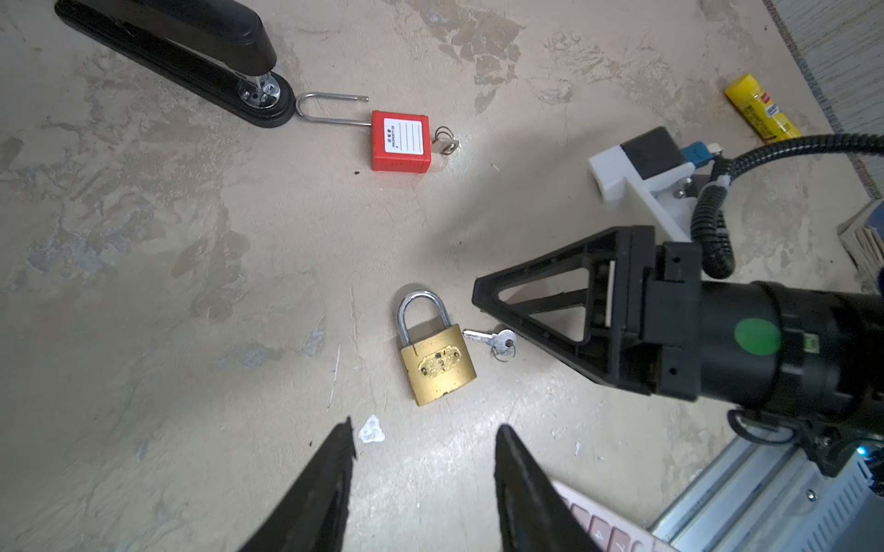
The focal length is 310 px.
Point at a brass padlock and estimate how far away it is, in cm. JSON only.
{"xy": [440, 369], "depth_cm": 21.7}
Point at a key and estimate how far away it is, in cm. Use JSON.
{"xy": [502, 342], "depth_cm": 25.0}
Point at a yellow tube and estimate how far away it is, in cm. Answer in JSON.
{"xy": [747, 94], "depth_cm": 37.4}
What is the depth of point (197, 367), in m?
0.196
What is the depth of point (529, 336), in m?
0.154
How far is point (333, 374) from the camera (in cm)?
21.5
